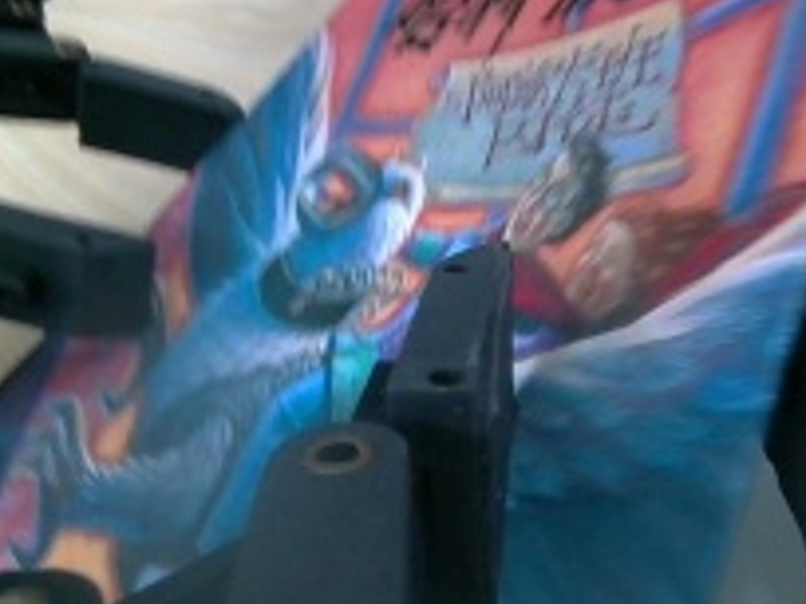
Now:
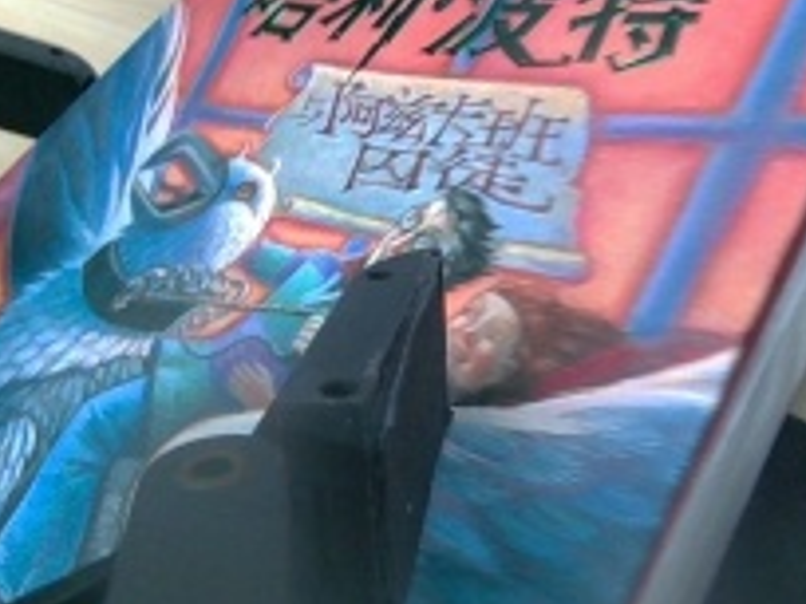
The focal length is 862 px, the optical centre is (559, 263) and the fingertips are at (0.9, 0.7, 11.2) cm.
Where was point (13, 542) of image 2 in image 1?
[222, 525]
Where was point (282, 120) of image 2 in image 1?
[426, 120]
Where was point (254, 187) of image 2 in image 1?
[406, 184]
